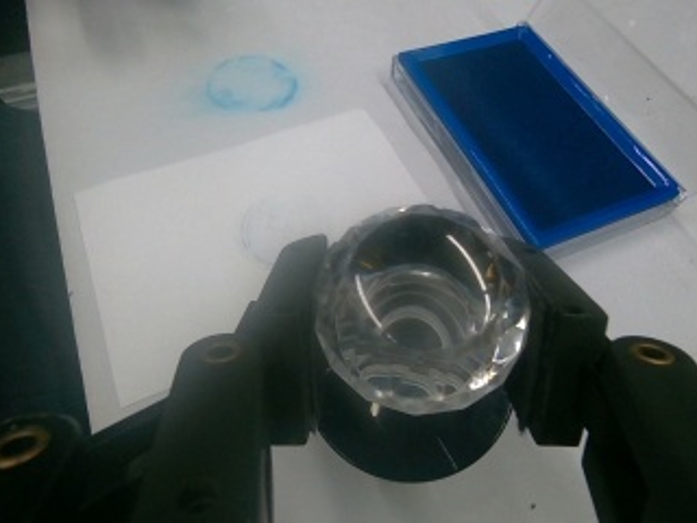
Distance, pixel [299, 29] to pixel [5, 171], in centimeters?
I get 18.1 centimeters.
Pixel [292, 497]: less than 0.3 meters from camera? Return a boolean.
true
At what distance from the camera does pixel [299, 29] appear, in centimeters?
It's roughly 28.5 centimeters from the lens.
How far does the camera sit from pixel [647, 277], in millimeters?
That's 205 millimeters.
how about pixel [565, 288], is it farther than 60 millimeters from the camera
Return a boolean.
true
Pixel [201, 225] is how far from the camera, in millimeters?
Maybe 213 millimeters.
